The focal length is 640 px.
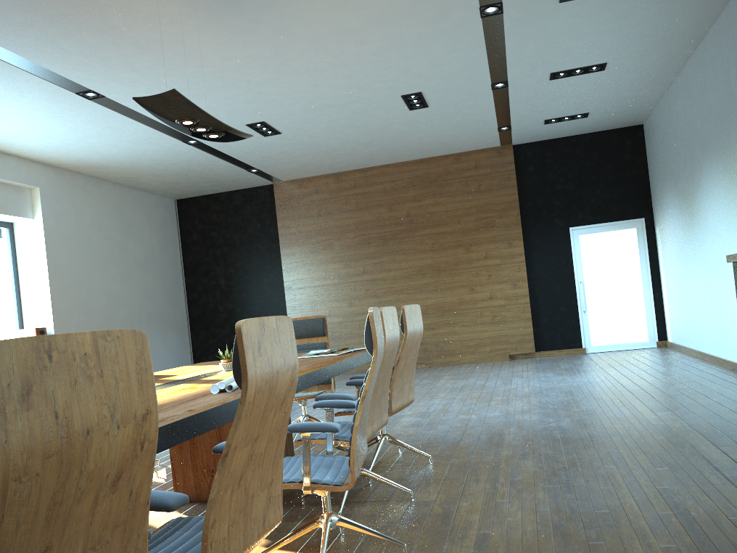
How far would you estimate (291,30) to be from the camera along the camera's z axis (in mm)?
5924

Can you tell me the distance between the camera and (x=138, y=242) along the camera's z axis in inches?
448

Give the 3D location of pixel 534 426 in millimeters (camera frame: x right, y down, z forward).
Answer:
(1390, 1256, 5337)

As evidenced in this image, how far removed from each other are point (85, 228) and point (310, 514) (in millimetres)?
7900

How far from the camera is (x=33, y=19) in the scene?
17.2 feet

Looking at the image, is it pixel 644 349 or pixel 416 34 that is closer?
pixel 416 34

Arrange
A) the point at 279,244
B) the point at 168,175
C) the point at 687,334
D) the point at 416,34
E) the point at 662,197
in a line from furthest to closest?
the point at 279,244
the point at 168,175
the point at 662,197
the point at 687,334
the point at 416,34

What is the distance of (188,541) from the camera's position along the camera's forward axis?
6.78 feet

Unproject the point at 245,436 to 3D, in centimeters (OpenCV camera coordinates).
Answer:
(-36, 46, 184)

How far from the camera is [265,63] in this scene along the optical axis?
661cm

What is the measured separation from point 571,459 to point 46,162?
8326 millimetres

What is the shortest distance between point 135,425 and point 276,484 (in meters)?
1.07

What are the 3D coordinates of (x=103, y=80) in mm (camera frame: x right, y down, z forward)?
(-2684, -1976, 6601)

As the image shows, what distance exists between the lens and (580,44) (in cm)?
703

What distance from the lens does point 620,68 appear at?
26.0 feet

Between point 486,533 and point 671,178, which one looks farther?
point 671,178

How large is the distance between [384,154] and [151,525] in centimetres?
819

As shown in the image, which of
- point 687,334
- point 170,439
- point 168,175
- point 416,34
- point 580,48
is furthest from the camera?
point 168,175

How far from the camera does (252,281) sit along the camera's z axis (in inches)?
486

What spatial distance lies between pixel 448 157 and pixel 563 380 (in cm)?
501

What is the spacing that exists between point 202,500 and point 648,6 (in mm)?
5903

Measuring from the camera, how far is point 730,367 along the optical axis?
732cm

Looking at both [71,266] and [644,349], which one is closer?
[71,266]
